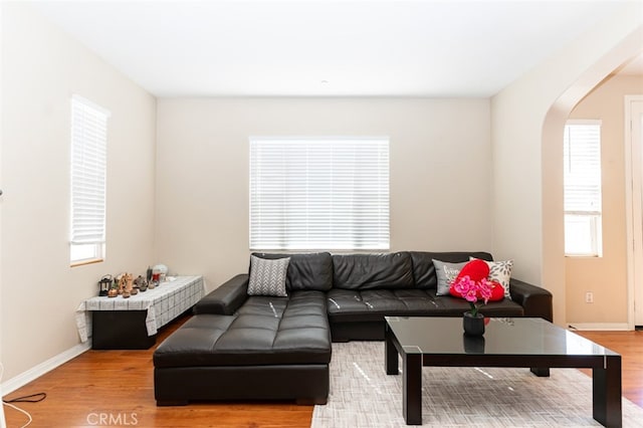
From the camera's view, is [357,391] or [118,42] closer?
[357,391]

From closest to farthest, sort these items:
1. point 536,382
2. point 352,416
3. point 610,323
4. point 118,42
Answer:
point 352,416 < point 536,382 < point 118,42 < point 610,323

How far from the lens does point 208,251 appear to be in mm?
5133

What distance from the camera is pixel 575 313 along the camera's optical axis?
4.48m

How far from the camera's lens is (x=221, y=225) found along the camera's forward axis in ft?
16.9

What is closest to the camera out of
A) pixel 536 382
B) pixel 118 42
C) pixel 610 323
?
pixel 536 382

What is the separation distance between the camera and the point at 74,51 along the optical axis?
3.54 meters

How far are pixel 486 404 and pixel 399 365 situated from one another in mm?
821

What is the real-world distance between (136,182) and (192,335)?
8.38ft

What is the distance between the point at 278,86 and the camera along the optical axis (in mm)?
4723

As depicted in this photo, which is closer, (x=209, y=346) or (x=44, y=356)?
(x=209, y=346)

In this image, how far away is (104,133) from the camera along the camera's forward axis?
4031mm

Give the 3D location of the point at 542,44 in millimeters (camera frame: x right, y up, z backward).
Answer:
(2036, 1563, -3650)

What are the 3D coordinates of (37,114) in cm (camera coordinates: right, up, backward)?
(-223, 78, -310)

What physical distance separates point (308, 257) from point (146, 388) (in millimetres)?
2222

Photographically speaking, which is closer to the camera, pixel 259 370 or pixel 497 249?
pixel 259 370

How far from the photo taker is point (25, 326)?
298 cm

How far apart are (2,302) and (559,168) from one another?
4984 mm

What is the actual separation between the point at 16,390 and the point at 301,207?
3.33 meters

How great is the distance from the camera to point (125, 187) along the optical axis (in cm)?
441

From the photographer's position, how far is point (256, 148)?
5188 mm

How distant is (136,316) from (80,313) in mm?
469

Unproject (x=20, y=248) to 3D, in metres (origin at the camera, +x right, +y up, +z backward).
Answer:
(-2.23, -0.26, -2.92)
